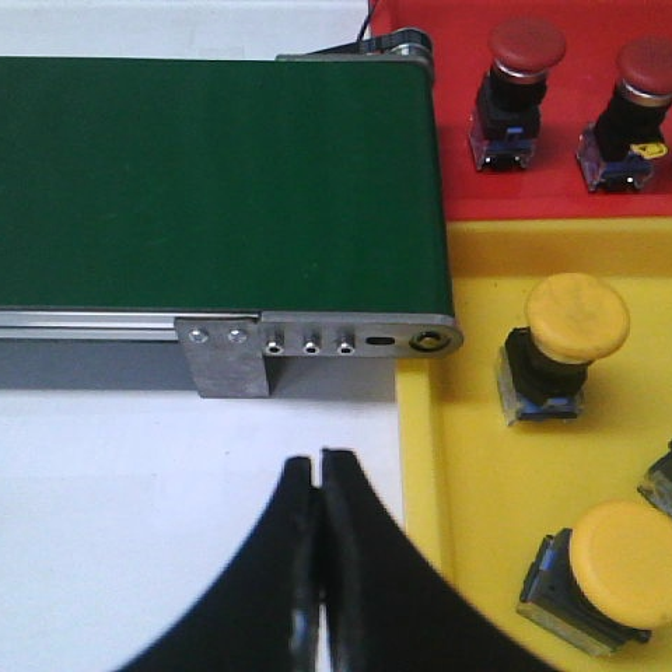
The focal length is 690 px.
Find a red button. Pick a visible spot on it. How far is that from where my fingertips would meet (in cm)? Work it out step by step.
Where the fingertips would meet: at (332, 508), depth: about 11.7 cm
Red button: at (525, 42), depth: about 34.3 cm
Ahead = object depth - fingertip depth = 34.3 - 11.7 = 22.6 cm
Right of the fingertips: about 10.1 cm
Down from the fingertips: about -16.9 cm
Total distance = sqrt(ahead^2 + right^2 + down^2) = sqrt(22.6^2 + 10.1^2 + (-16.9)^2) = 30.0 cm
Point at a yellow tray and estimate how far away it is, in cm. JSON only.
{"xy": [492, 486], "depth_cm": 30.3}
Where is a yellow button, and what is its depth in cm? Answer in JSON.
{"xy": [632, 556], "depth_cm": 21.5}
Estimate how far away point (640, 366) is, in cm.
33.3
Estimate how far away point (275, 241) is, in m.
0.289
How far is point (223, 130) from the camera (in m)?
0.322
